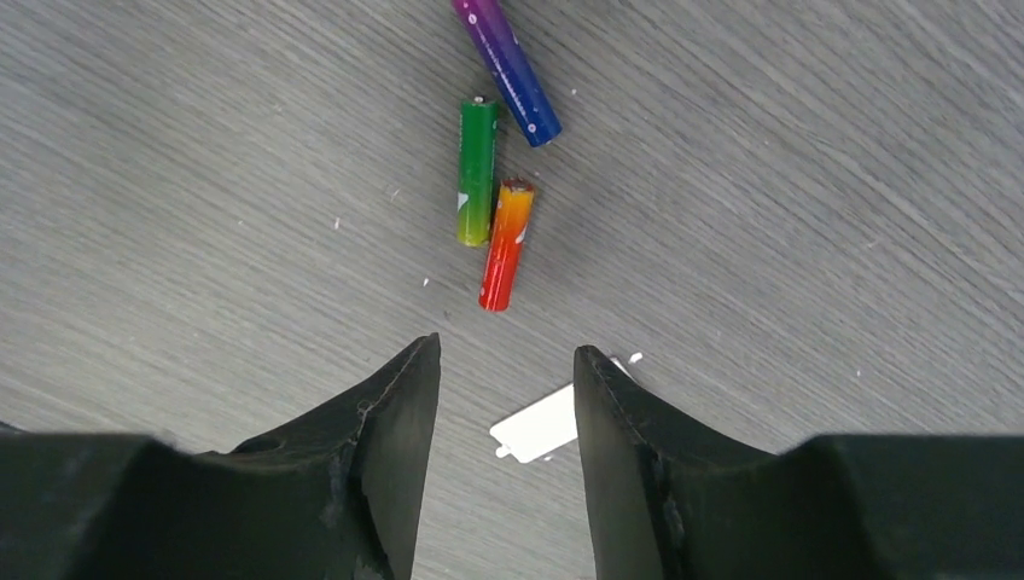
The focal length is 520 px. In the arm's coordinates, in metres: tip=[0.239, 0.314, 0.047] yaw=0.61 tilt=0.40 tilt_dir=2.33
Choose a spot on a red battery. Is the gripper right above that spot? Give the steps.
Red battery: at (517, 192)
Where the gripper would land: (511, 303)
Gap right in the image: about 0.003 m
Gap up in the image: about 0.039 m
Image right, in the arm's axes = (cos(yaw), sin(yaw)) = (cos(0.61), sin(0.61)) = (0.820, 0.573)
Image up, in the arm's axes = (-sin(yaw), cos(yaw)) = (-0.573, 0.820)
Move = gap right * image right + gap up * image up = 0.003 * (0.820, 0.573) + 0.039 * (-0.573, 0.820) = (-0.020, 0.034) m
Target = tip + move = (0.239, 0.314) + (-0.020, 0.034) = (0.219, 0.348) m
Distance to move = sqrt((-0.020)^2 + 0.034^2) = 0.039 m
Lined up (within 0.02 m)? 0.039 >= 0.02, so no
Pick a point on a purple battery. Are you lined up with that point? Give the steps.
Purple battery: at (502, 65)
Where the gripper would land: (511, 303)
Gap right in the image: about -0.001 m
Gap up in the image: about 0.073 m
Image right, in the arm's axes = (cos(yaw), sin(yaw)) = (cos(0.61), sin(0.61)) = (0.820, 0.573)
Image up, in the arm's axes = (-sin(yaw), cos(yaw)) = (-0.573, 0.820)
Move = gap right * image right + gap up * image up = -0.001 * (0.820, 0.573) + 0.073 * (-0.573, 0.820) = (-0.043, 0.059) m
Target = tip + move = (0.239, 0.314) + (-0.043, 0.059) = (0.196, 0.373) m
Distance to move = sqrt((-0.043)^2 + 0.059^2) = 0.073 m
Lined up (within 0.02 m)? 0.073 >= 0.02, so no
